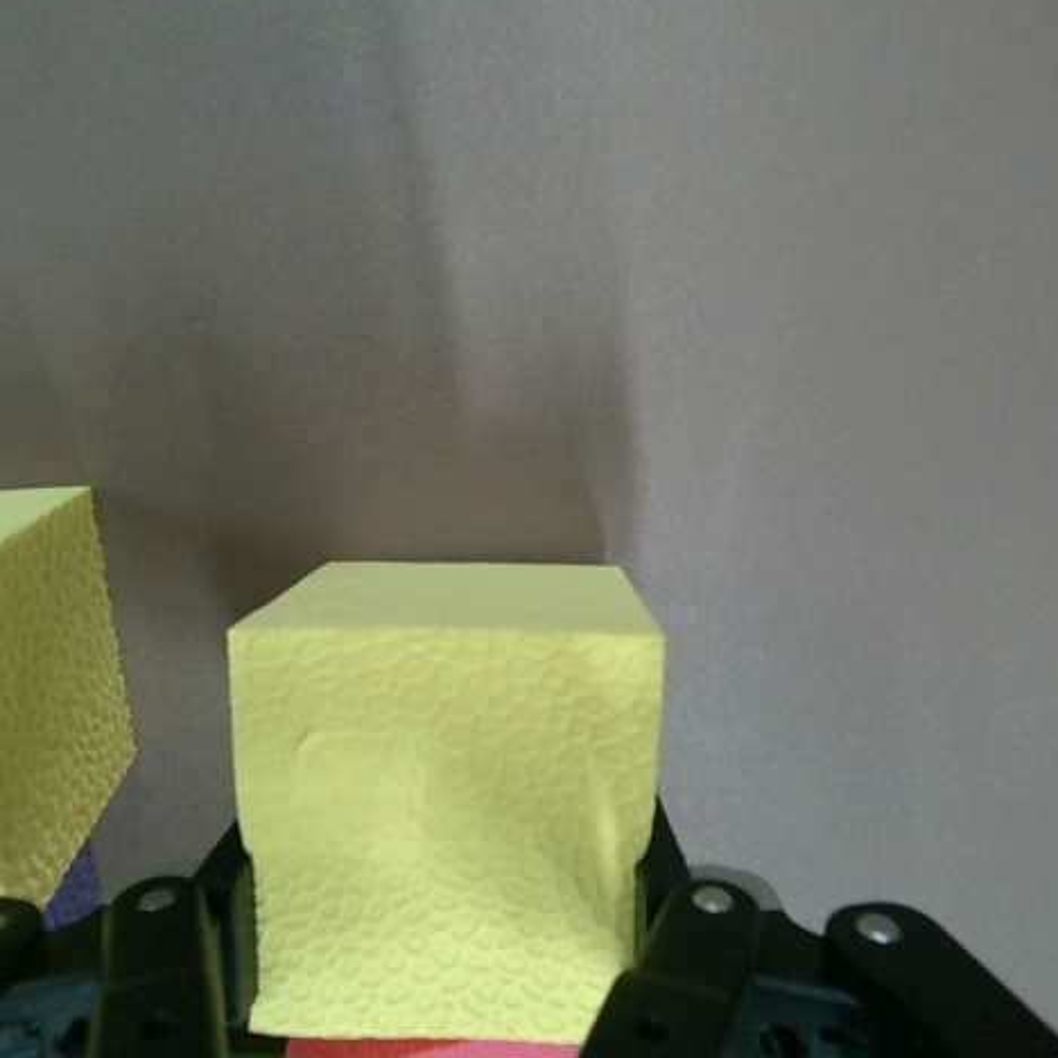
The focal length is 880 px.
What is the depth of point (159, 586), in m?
0.179
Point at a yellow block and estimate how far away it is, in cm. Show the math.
Location: (448, 731)
Edges: (238, 799), (652, 804)
Apparent size = sqrt((652 - 238)^2 + (804 - 799)^2) = 414 px
Actual size ≈ 6.0 cm
Distance = focal length * actual size / apparent size = 880 * 6.0 / 414 = 12.8 cm
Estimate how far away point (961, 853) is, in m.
0.215
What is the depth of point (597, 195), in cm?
16.6
